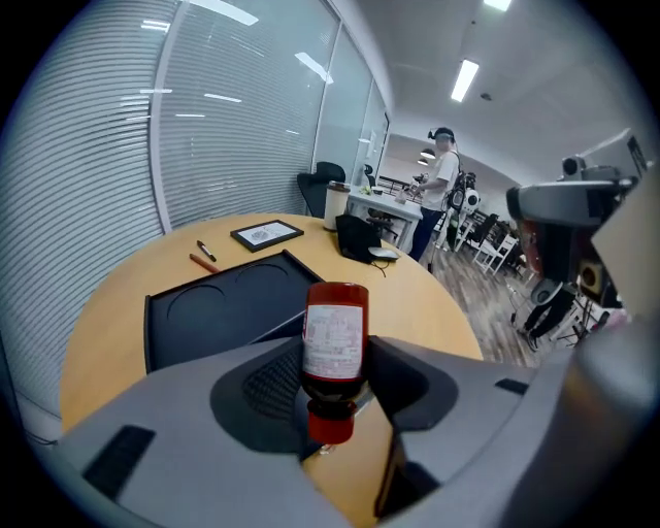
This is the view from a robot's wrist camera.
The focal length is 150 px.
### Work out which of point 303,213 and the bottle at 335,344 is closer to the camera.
the bottle at 335,344

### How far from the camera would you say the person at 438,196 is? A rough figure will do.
129 cm

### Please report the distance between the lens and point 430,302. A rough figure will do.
35 cm

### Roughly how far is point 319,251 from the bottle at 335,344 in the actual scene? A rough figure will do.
41 cm

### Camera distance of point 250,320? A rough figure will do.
17 cm

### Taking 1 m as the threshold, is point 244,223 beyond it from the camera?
no

